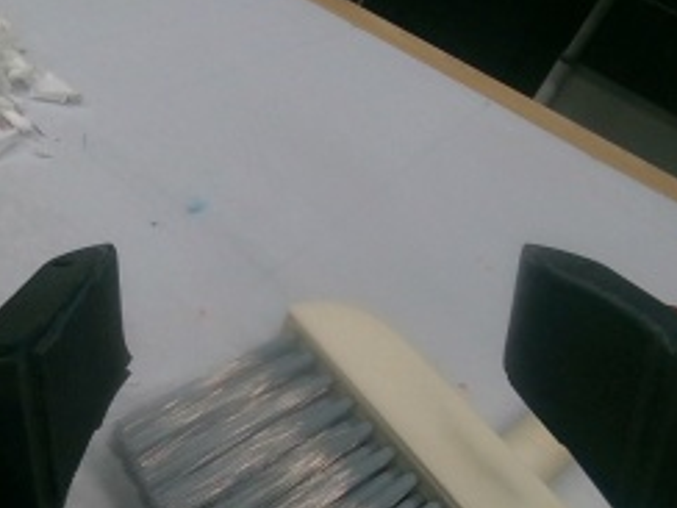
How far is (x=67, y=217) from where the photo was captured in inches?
8.88

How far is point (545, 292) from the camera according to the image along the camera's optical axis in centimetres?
9.4

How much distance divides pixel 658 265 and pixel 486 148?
117 millimetres

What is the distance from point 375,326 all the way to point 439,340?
0.141 feet

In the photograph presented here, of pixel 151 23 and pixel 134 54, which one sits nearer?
pixel 134 54

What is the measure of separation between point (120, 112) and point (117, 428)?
0.574 ft

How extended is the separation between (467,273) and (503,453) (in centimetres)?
11.2

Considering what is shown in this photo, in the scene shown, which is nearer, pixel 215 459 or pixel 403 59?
pixel 215 459

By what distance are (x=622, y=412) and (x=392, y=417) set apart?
0.116 metres

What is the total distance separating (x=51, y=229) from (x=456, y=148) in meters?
0.247

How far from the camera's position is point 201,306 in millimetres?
218

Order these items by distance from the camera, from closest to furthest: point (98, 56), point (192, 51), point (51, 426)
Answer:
point (51, 426)
point (98, 56)
point (192, 51)

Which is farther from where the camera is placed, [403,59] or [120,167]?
[403,59]

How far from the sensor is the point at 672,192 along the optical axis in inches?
17.69

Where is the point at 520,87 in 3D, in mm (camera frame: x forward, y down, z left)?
(1756, -463, -499)

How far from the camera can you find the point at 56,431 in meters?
0.068

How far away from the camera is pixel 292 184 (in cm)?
29.4

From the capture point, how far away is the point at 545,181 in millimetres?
384

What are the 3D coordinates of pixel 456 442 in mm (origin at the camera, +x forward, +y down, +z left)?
(190, 58, -36)

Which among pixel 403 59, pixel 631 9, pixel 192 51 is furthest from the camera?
pixel 631 9

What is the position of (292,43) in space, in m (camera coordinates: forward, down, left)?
(0.416, -0.145, 0.032)

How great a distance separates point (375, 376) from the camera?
0.201 meters

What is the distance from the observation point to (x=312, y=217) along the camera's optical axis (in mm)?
279
